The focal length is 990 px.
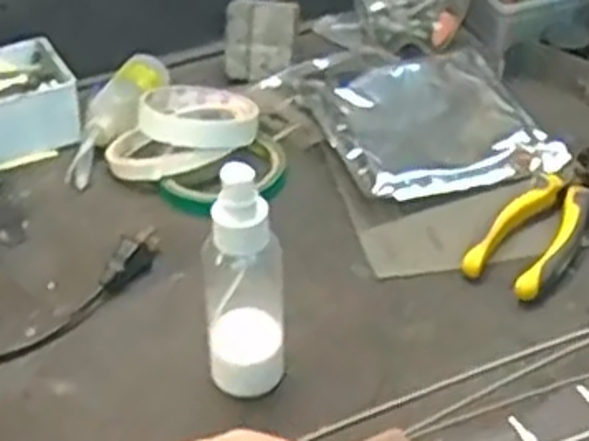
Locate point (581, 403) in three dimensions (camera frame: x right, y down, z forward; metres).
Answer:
(0.128, 0.082, 0.442)

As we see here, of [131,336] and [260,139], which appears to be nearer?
[131,336]

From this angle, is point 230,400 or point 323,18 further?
point 323,18

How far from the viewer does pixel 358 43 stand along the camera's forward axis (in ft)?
2.649

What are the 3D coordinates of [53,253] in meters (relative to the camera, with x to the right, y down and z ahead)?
(-0.151, 0.021, 0.626)

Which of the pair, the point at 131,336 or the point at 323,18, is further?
the point at 323,18

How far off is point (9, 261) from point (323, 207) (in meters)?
0.201

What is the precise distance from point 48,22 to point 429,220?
1.026 feet

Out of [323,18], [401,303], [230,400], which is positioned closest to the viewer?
[230,400]

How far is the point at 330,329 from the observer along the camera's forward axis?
1.884 ft

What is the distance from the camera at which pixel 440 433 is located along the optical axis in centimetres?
51.5

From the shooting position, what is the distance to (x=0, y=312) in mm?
588

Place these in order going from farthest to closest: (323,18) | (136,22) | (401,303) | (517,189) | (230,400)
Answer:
1. (323,18)
2. (136,22)
3. (517,189)
4. (401,303)
5. (230,400)

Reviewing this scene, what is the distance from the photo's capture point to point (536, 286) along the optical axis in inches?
22.62

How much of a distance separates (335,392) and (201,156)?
0.207 meters

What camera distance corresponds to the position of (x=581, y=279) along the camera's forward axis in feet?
1.959

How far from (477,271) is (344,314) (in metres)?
0.084

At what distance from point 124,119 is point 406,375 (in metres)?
0.286

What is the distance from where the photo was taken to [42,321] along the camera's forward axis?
0.581 m

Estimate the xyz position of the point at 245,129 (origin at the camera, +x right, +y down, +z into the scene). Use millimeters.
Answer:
(-33, -62, 673)

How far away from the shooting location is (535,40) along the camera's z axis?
2.483 feet

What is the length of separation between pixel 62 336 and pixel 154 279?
64 mm

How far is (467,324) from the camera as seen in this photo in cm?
57.4
